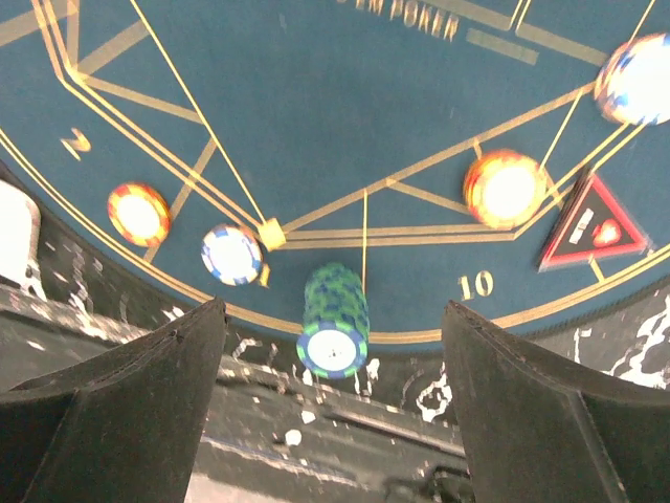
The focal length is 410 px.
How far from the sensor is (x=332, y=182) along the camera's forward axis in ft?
0.86

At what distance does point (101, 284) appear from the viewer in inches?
12.56

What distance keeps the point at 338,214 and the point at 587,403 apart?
0.22 meters

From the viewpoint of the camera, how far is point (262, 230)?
28.1 centimetres

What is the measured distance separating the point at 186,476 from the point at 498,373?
0.290ft

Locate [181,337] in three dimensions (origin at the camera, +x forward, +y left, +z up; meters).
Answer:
(0.108, 0.041, -0.022)

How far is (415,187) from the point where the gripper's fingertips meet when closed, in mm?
137

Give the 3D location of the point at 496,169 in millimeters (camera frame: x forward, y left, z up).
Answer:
(228, -90, 48)

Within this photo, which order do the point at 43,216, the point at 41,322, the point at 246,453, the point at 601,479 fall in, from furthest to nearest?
the point at 246,453
the point at 41,322
the point at 43,216
the point at 601,479

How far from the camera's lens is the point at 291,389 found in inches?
13.77

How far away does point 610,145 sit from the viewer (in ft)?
0.78

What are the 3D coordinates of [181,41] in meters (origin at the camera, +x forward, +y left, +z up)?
(0.237, 0.090, 0.125)

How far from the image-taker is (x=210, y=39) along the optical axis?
0.772ft

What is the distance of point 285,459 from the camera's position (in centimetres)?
38.2

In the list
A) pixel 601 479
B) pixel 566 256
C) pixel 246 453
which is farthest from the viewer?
pixel 246 453

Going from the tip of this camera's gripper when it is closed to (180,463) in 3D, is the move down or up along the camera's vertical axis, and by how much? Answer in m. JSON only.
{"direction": "down", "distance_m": 0.035}

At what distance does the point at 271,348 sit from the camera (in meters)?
0.33

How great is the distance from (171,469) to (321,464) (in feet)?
1.04

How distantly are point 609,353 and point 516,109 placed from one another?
19.7cm

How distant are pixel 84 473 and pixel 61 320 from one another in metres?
0.34

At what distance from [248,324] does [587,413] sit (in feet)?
0.91

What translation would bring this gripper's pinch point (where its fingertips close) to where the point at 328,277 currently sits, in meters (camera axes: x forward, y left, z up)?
(0.122, 0.003, 0.006)

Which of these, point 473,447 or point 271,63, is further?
point 271,63

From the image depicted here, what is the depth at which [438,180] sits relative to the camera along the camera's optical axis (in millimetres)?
256

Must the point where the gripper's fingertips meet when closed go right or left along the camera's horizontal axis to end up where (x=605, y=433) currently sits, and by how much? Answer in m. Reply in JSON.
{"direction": "right", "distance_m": 0.040}

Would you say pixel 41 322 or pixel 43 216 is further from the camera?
pixel 41 322

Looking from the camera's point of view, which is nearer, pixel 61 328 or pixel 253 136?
pixel 253 136
